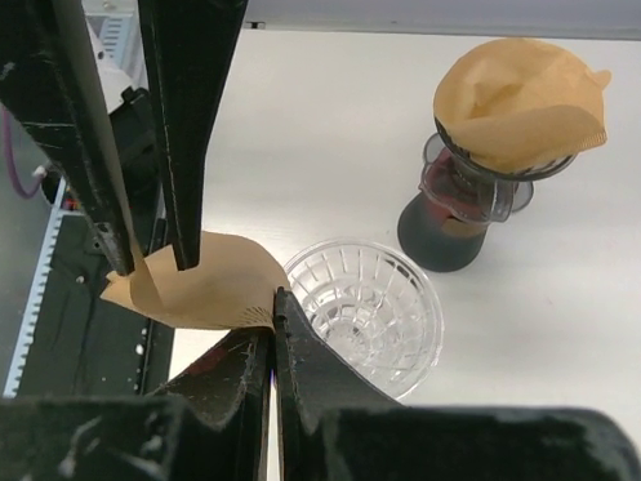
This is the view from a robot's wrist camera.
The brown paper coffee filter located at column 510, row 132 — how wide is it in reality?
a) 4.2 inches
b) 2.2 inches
a
